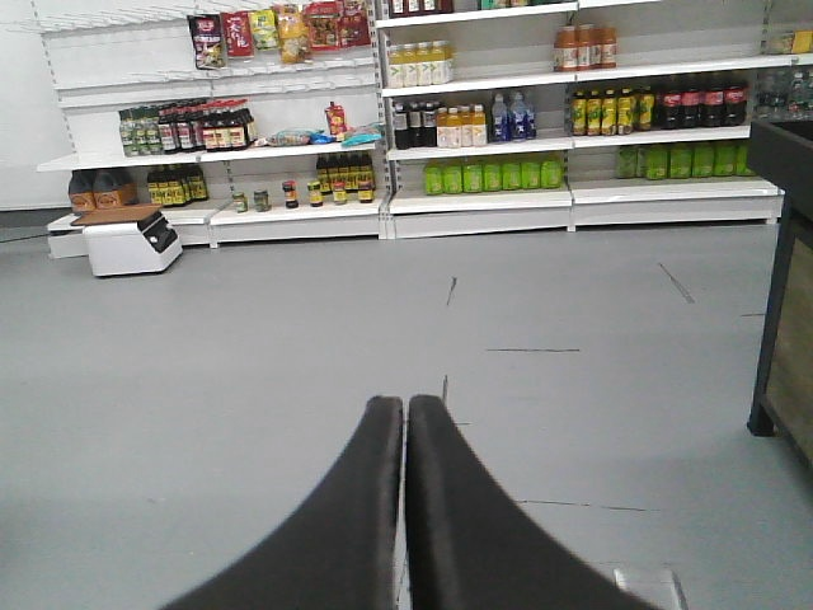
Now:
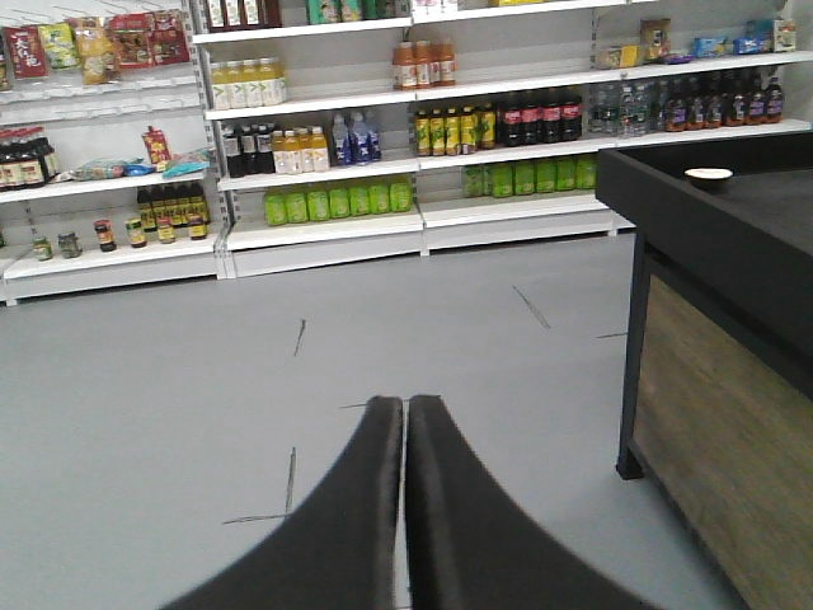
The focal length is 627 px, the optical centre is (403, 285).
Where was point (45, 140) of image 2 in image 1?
[247, 110]
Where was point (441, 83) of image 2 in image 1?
[601, 65]
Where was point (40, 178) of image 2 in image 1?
[243, 142]
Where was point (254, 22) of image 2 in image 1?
[430, 8]
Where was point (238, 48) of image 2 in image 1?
[412, 32]
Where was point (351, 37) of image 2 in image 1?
[517, 21]
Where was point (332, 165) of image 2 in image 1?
[489, 141]
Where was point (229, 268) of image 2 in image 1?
[390, 230]
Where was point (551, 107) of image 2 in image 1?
[714, 91]
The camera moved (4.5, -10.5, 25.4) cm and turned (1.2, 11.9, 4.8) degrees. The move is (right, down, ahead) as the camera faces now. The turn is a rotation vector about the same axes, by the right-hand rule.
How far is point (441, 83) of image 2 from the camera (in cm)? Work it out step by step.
Same point in image 1: (601, 65)
Lens distortion: small
With the camera's turn undone = (601, 65) rotated by (-1.2, -11.9, -4.8) degrees = (447, 78)
Disparity in x = 447 - 441 = 6 px, too small to triangulate
Depth by eye ≈ 289.5 cm
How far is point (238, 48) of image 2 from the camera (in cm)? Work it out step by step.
Same point in image 1: (412, 32)
Lens distortion: small
With the camera's turn undone = (412, 32) rotated by (-1.2, -11.9, -4.8) degrees = (260, 47)
Disparity in x = 260 - 238 = 22 px
Pixels from centre = 260 - 403 = -143 px
Depth = (focal length × move right - pixels from centre × move ahead) / disparity = (627 × 4.5 - (-143) × 25.4) / 22 = (2821.5 - (-3632.2)) / 22 = 6453.7 / 22 = 293.3 cm
